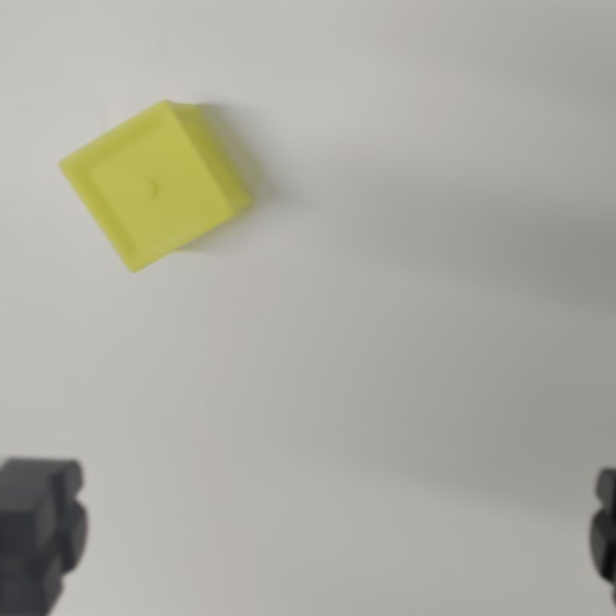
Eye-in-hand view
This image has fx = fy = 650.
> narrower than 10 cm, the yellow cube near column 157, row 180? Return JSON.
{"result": true}
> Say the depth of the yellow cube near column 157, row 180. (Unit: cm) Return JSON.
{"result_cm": 27.9}
